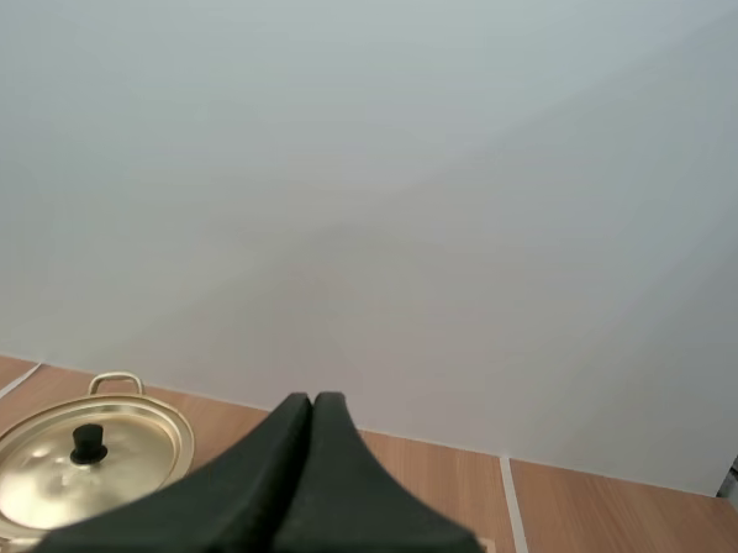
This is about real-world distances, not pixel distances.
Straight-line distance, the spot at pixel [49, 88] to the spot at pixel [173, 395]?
About 14.9 inches
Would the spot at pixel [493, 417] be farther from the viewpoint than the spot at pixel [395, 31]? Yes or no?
Yes
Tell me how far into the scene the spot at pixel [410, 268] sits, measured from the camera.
About 20.4 inches
